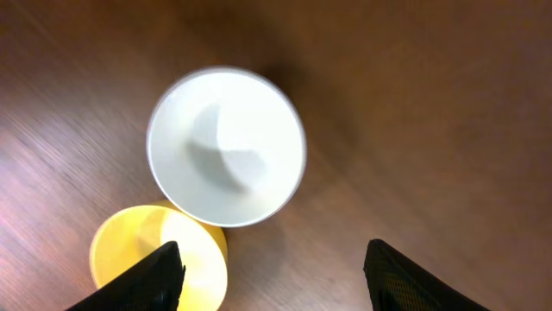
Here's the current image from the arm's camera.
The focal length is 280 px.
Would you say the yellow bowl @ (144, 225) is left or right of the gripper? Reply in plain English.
Relative to the gripper, the yellow bowl is on the left.
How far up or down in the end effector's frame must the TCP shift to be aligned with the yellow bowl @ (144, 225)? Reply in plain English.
The TCP, moving up or down in gripper coordinates to center on the yellow bowl @ (144, 225), needs to go 11.4 cm down.
